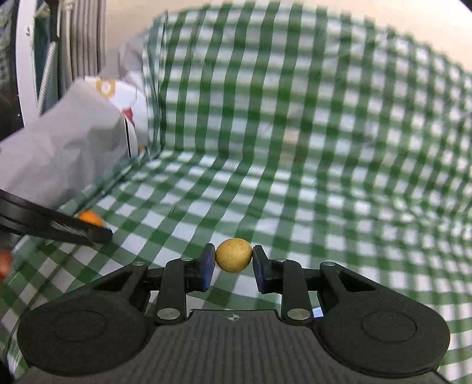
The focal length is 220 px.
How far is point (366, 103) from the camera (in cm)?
40.4
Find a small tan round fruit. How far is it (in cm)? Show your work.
Pixel: (233, 255)
Edges: (233, 237), (233, 272)
Apparent span = 272 - 237 = 35 px
Real span: about 2.3 cm
Distance from the camera = focal length * real span / apparent span = 220 * 2.3 / 35 = 14.5 cm
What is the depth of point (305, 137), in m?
0.478
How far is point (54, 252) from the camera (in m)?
0.272
